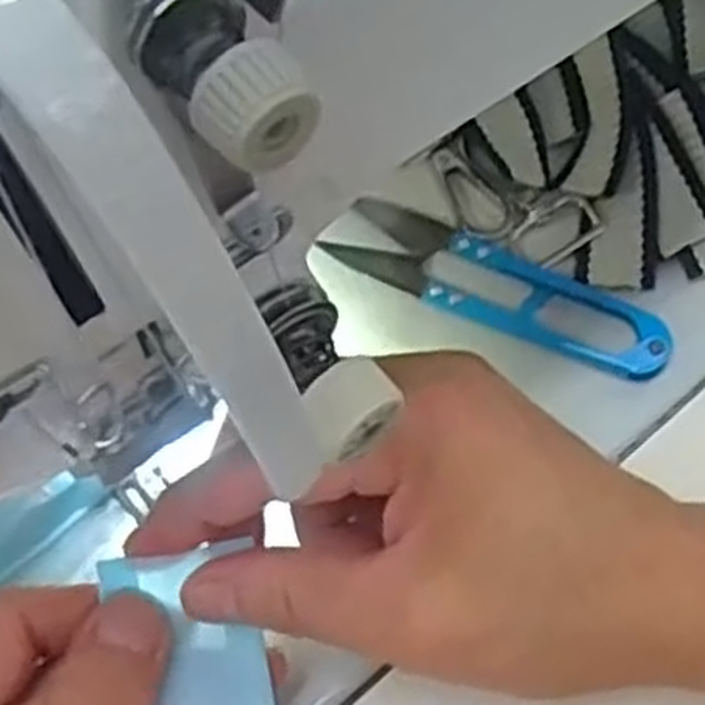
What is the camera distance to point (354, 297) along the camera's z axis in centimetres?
35.7

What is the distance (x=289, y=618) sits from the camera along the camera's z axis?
26.3 cm

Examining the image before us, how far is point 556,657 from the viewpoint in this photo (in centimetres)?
25.0

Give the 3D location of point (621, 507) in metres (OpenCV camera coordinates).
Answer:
(0.065, 0.038, 0.262)

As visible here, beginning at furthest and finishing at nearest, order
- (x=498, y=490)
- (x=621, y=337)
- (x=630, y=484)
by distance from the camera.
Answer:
1. (x=621, y=337)
2. (x=630, y=484)
3. (x=498, y=490)

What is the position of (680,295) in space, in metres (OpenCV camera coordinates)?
(0.106, -0.018, 0.348)

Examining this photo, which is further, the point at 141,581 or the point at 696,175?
the point at 696,175

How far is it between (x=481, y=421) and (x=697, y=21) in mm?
183

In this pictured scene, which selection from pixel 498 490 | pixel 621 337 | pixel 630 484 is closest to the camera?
pixel 498 490

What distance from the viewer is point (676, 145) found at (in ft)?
1.145

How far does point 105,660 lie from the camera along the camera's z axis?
0.262 metres

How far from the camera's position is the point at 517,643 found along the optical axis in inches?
9.84

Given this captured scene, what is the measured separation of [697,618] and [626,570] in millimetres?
21

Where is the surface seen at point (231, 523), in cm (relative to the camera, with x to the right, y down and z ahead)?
(-2.9, 4.2, 27.0)

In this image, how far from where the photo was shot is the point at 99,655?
0.861 ft

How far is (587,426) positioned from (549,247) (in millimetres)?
64

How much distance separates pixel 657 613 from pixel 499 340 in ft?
0.381

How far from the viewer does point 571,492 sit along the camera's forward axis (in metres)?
0.254

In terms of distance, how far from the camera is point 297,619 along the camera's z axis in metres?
0.262

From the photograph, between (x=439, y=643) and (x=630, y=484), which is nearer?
(x=439, y=643)

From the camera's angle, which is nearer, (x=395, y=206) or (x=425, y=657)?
(x=425, y=657)

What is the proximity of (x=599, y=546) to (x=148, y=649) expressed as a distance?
0.111 m

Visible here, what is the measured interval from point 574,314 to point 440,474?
12.2cm
